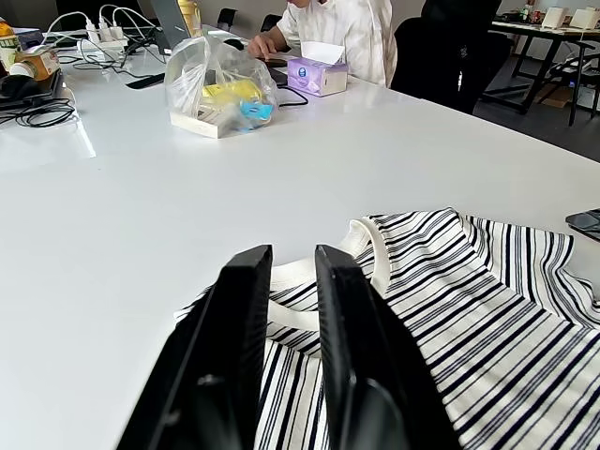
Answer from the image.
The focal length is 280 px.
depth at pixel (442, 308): 24 centimetres
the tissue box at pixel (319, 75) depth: 66 centimetres
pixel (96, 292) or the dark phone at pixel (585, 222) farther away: The dark phone at pixel (585, 222)
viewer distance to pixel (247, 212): 33 centimetres
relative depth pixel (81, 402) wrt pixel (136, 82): -52 centimetres
